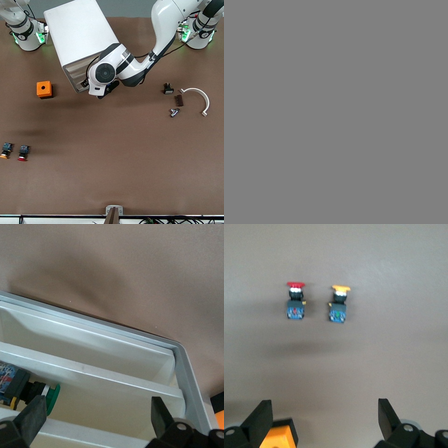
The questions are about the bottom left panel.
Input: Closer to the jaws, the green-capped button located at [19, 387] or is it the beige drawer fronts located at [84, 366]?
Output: closer: the beige drawer fronts
